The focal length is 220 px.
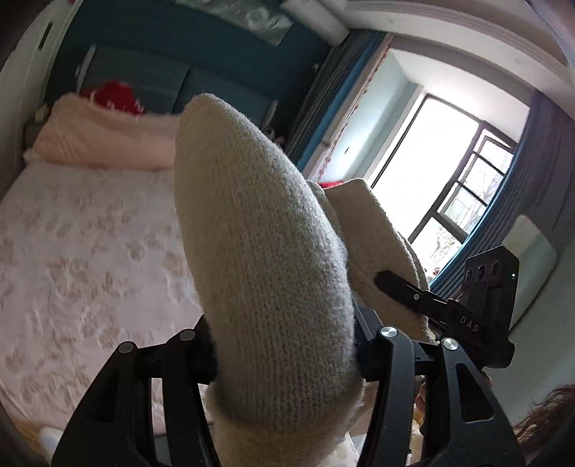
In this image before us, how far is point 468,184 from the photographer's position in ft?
5.667

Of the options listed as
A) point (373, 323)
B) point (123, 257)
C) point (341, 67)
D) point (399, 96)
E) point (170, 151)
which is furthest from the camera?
point (399, 96)

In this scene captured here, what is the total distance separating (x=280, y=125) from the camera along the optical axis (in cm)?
225.6

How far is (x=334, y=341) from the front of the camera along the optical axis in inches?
2.77

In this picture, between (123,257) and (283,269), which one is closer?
(283,269)

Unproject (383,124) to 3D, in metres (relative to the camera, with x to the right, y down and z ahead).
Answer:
(1.243, -1.397, 2.386)

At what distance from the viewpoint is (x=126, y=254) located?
0.503m

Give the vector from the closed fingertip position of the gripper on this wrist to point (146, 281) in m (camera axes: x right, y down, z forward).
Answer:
(-0.358, 0.089, 0.349)

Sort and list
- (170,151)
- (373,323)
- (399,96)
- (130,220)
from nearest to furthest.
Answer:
(373,323)
(130,220)
(170,151)
(399,96)

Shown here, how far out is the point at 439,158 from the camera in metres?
2.024

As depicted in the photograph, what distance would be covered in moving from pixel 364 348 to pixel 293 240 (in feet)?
0.169

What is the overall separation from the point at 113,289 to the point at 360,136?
2667 mm

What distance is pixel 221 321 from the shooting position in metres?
0.072

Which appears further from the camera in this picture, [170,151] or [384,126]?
[384,126]

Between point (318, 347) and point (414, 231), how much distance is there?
265.4 cm

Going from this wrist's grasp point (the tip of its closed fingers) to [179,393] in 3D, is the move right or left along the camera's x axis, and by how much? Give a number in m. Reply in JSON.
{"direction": "left", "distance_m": 0.032}

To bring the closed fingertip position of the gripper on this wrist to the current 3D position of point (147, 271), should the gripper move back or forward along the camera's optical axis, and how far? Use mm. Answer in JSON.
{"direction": "forward", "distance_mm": 377}

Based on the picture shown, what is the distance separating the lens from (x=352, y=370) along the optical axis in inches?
2.76

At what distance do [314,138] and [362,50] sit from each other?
1.143 metres

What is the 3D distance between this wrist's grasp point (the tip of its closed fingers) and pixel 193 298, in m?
0.476

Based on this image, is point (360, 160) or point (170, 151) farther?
point (360, 160)

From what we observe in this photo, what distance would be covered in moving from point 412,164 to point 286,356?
290.8 cm

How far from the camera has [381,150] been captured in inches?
97.94

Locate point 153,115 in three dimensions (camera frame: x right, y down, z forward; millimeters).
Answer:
(-903, -807, 1146)

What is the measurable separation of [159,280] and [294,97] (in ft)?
7.552

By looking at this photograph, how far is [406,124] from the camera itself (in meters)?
2.281

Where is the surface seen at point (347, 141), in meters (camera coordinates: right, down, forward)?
(0.691, -1.041, 2.276)
